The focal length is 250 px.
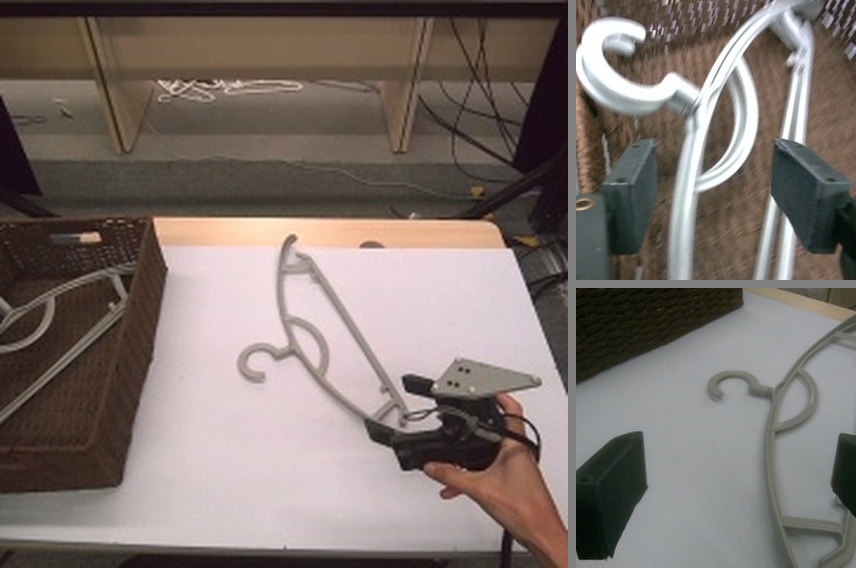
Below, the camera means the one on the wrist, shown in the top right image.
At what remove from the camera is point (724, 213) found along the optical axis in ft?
0.728

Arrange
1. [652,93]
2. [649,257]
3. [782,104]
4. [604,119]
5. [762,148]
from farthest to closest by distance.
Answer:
[782,104] > [762,148] > [649,257] > [604,119] > [652,93]

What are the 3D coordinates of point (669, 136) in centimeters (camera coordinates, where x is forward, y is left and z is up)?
(25.3, 4.7, 0.3)

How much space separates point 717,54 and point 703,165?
0.453 ft

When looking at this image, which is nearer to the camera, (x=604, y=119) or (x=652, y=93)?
(x=652, y=93)

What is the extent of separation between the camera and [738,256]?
20.8 centimetres

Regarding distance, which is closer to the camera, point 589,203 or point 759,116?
point 589,203

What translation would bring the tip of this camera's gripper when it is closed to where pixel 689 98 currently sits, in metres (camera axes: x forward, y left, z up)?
(0.062, 0.019, 0.036)

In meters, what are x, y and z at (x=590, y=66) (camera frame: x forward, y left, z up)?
(0.138, 0.071, 0.041)

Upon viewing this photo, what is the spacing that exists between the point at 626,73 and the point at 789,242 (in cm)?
24.2

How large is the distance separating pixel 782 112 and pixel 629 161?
21.0 centimetres

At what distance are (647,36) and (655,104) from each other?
0.553 ft

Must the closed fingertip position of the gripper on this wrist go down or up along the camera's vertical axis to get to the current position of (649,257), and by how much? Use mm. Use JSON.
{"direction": "down", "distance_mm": 86}

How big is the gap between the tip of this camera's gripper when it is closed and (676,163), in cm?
13.3

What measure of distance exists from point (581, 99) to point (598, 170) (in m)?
0.045

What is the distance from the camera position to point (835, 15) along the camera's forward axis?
0.971 ft

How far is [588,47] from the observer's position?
5.58 inches

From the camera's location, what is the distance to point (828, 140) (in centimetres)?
25.3

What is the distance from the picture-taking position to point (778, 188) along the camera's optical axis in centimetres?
10.1

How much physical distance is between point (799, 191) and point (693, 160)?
0.098 meters

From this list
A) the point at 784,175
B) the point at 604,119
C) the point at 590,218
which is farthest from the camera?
the point at 604,119

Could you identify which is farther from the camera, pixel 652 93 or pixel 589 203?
pixel 652 93

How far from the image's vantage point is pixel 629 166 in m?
0.081

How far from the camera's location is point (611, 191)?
70mm

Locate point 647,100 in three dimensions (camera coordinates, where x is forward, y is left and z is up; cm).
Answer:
(15.2, 4.2, 2.4)

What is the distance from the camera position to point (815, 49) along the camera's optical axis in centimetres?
30.2

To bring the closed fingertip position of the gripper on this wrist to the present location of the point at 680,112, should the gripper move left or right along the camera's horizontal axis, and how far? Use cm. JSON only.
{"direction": "left", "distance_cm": 2.6}
